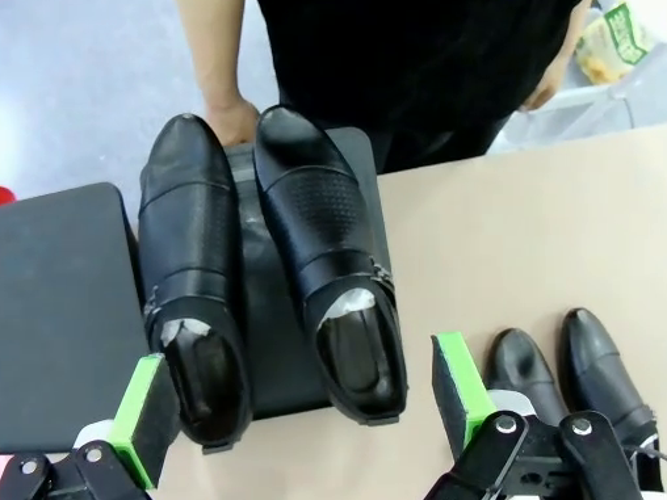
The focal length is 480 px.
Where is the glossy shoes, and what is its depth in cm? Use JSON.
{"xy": [324, 253], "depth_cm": 34.4}
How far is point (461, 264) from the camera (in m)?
0.515
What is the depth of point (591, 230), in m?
0.524
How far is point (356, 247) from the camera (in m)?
0.350
